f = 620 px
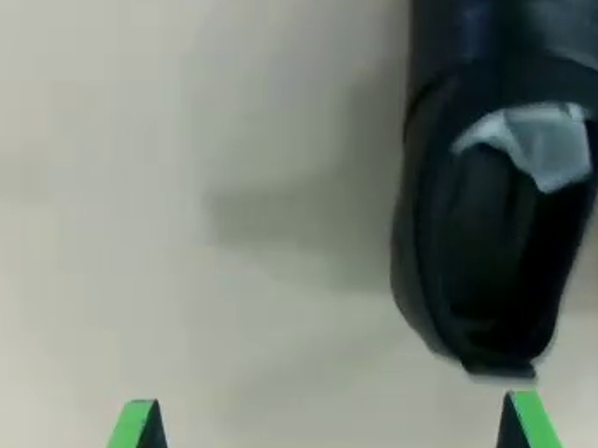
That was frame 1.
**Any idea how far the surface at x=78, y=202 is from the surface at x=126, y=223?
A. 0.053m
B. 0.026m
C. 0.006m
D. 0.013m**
B.

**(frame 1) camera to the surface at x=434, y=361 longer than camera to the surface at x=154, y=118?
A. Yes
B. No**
A.

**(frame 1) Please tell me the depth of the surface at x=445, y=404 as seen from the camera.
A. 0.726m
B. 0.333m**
B.

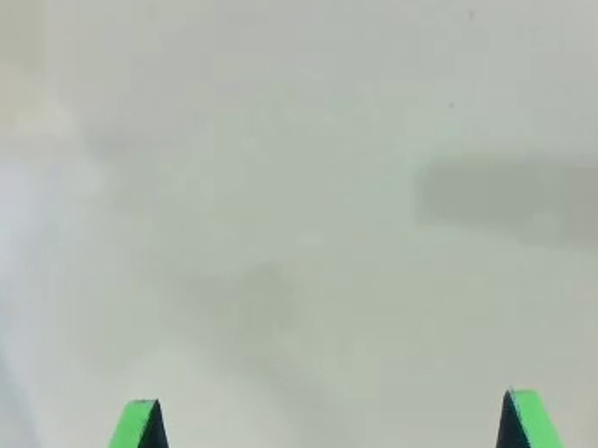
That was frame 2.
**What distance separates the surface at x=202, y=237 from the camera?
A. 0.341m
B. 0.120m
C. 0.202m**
A.

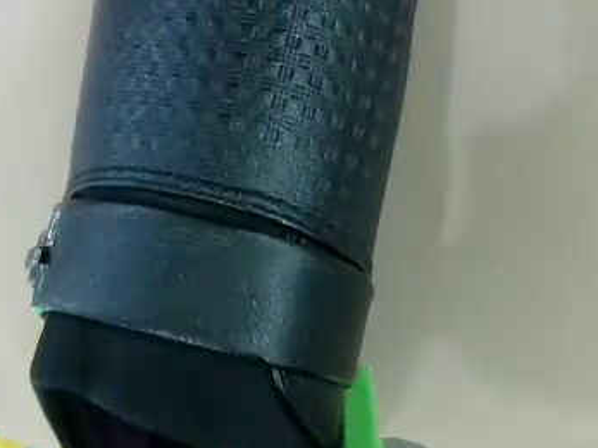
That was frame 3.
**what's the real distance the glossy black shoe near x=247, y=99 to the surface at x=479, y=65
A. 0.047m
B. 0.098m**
B.

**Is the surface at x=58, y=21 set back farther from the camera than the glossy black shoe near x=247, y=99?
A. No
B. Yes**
B.

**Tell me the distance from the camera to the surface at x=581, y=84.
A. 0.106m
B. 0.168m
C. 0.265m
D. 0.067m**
B.

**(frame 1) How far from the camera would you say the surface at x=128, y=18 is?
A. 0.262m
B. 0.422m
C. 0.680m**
A.

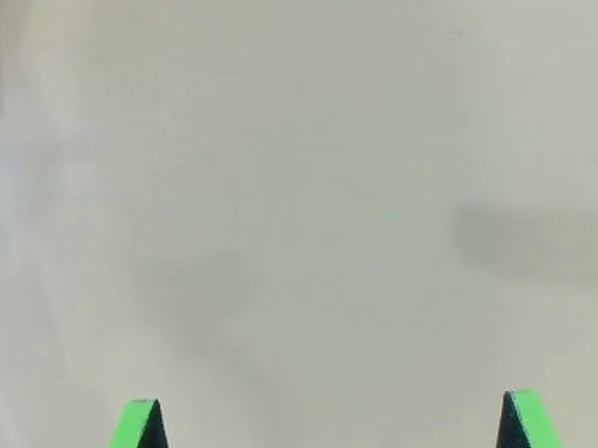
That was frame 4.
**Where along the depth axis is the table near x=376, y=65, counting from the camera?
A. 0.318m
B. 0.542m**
A.

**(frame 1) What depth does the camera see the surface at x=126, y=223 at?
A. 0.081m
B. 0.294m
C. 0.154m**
B.

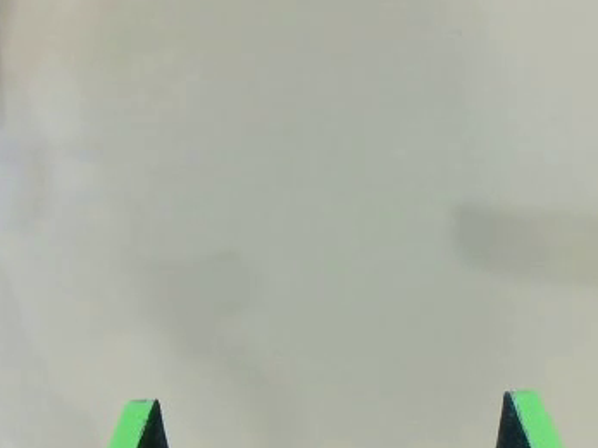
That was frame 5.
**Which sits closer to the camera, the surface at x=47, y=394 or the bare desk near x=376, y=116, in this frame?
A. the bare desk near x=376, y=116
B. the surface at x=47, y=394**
A.

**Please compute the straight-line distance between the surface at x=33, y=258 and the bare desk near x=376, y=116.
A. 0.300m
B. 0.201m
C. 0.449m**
A.

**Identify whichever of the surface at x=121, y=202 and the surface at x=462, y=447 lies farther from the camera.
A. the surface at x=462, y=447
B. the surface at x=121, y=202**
B.

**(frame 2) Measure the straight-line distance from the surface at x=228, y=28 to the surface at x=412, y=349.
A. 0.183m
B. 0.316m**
A.

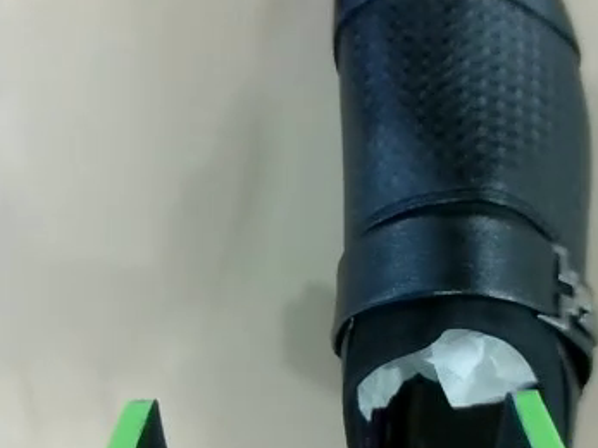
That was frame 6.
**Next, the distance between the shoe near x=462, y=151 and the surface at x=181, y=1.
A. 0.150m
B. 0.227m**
A.

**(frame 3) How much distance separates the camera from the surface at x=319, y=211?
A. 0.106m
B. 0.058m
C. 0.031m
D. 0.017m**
A.

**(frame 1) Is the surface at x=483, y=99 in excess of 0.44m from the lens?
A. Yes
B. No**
B.

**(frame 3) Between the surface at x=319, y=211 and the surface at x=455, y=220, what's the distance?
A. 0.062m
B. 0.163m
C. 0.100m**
C.

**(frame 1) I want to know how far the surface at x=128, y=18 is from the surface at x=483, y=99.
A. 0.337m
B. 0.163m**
B.

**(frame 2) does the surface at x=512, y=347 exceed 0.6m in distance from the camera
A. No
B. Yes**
A.

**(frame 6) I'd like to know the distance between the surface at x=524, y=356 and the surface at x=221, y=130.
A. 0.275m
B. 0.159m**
B.

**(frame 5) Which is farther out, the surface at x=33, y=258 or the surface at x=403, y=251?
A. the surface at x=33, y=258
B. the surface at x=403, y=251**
A.

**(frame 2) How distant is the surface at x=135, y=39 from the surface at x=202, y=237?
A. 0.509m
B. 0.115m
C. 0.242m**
B.

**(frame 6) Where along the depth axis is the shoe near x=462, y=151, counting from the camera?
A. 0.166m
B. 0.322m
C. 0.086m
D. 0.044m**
A.

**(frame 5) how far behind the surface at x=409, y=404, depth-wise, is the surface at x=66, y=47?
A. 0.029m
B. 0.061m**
B.

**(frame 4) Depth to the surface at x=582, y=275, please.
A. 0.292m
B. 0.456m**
A.

